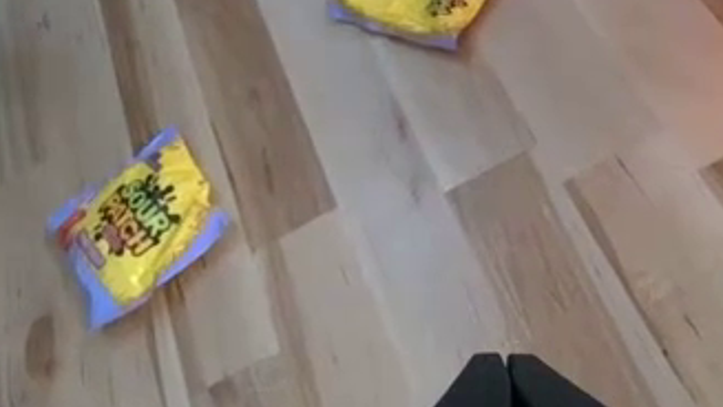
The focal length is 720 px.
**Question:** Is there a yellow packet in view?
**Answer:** yes

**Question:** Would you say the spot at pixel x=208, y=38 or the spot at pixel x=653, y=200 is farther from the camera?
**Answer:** the spot at pixel x=208, y=38

